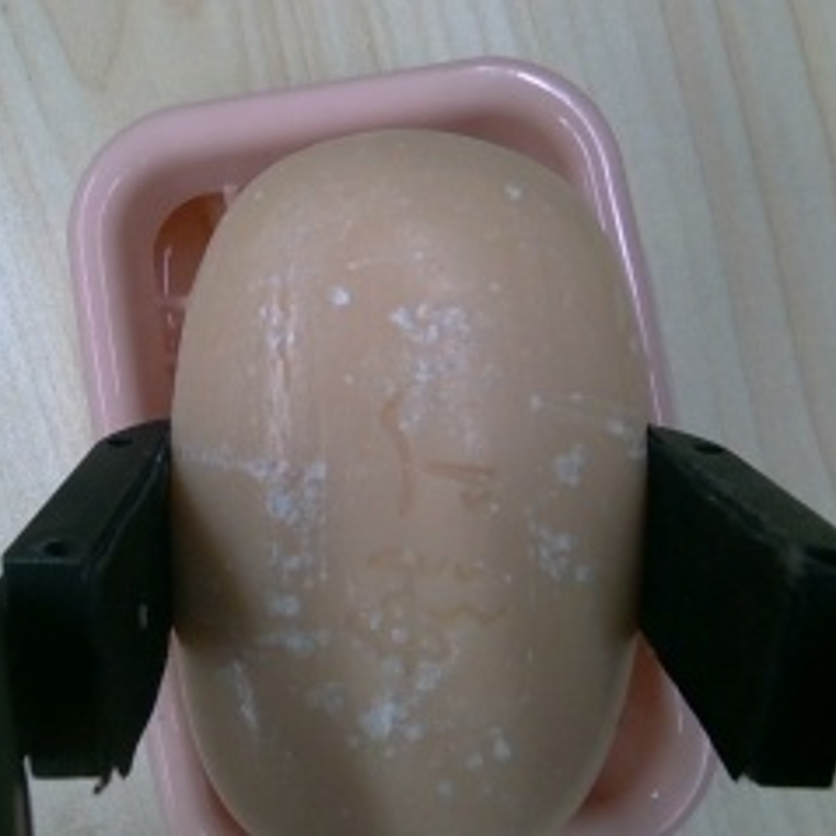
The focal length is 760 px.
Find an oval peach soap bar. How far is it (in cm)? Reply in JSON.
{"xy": [414, 379], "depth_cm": 7.0}
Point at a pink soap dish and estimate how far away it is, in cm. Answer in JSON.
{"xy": [166, 176], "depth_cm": 11.4}
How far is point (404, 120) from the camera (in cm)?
11.5
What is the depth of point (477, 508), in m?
0.069
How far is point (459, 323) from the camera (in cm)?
7.0
